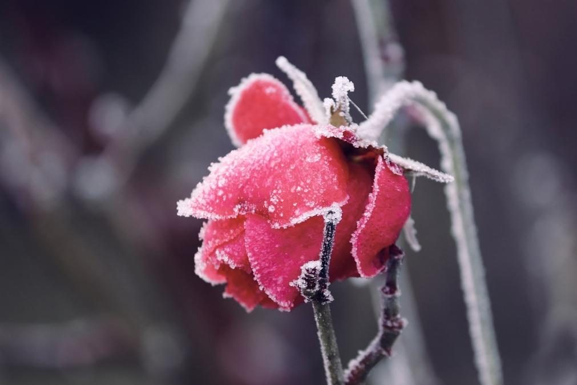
The red petal at (274, 179) is how far from the camera?
1) 35 cm
2) 10 cm
3) 15 cm
4) 23 cm
-> 4)
Would you say the rose flower head sits under 10 cm away from the camera?
1) No
2) Yes
-> 1)
what is distance of the spot at (370, 229) to the camera
1) 23 cm
2) 39 cm
-> 1)
I'd like the distance from the camera to the spot at (274, 214).
1) 13 cm
2) 23 cm
-> 2)
